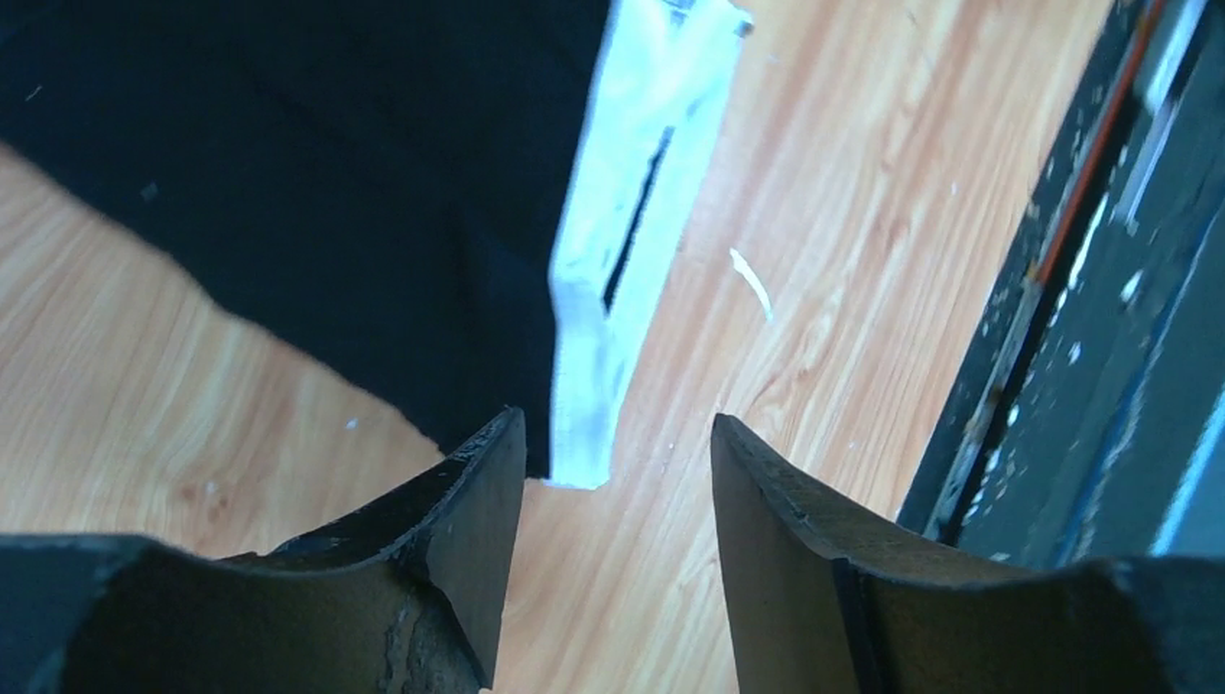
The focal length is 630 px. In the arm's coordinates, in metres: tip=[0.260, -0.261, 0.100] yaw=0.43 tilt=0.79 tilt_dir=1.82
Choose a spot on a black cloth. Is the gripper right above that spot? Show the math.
Black cloth: pixel (325, 143)
Going straight down, the gripper lands at: (589, 388)
Error right in the picture ≈ -0.080 m
Error up in the picture ≈ 0.074 m
Picture right, in the arm's axes = (cos(yaw), sin(yaw)) = (cos(0.43), sin(0.43)) = (0.909, 0.417)
Picture up, in the arm's axes = (-sin(yaw), cos(yaw)) = (-0.417, 0.909)
Move = error right * picture right + error up * picture up = -0.080 * (0.909, 0.417) + 0.074 * (-0.417, 0.909) = (-0.104, 0.034) m
Goal = tip + move = (0.260, -0.261) + (-0.104, 0.034) = (0.156, -0.227) m
Distance to move = sqrt((-0.104)^2 + 0.034^2) = 0.109 m
Lined up (within 0.02 m)? 0.109 >= 0.02, so no
